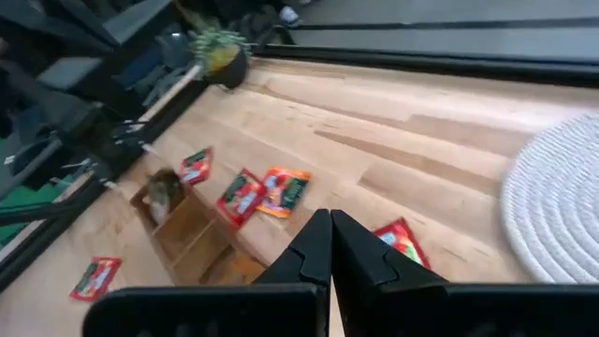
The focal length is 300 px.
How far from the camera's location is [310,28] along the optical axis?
274.7cm

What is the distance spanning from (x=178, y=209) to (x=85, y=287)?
23.4 centimetres

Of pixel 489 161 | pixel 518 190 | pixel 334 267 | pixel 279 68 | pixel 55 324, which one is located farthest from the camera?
pixel 279 68

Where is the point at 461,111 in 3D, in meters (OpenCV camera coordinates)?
(0.174, -0.064, 0.336)

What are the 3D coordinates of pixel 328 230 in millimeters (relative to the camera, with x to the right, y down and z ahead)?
(7, 17, 85)

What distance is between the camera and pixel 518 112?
303 millimetres

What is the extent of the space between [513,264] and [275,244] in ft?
0.739

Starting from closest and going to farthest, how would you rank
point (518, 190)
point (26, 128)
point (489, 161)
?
point (518, 190) < point (489, 161) < point (26, 128)

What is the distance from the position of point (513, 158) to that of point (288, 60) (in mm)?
450

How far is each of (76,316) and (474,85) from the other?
2.029 feet

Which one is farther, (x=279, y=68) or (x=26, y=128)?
(x=26, y=128)

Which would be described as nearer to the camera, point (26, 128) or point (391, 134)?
point (391, 134)

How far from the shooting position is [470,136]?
1.025 ft

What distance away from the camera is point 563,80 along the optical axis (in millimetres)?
296

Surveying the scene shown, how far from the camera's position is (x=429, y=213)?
284 mm

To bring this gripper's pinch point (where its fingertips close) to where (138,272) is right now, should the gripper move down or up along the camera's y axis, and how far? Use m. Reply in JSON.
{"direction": "down", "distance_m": 0.129}

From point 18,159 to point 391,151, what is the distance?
999 mm

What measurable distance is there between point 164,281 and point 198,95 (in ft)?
1.517

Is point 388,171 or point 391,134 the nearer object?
point 388,171

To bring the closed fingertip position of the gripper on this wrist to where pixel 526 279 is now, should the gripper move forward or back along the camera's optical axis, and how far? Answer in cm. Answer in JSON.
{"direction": "forward", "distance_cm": 11.1}

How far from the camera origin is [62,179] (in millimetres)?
862

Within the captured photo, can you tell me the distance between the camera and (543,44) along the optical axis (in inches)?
56.38

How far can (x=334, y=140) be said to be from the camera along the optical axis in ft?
1.329

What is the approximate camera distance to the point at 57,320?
44.9 centimetres

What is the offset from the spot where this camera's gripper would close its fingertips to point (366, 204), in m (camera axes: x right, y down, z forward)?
(0.054, 0.019, 0.213)

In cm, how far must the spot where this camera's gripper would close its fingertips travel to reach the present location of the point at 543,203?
22.0

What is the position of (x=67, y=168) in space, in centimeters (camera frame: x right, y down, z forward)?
(-67.6, -0.4, 85.5)
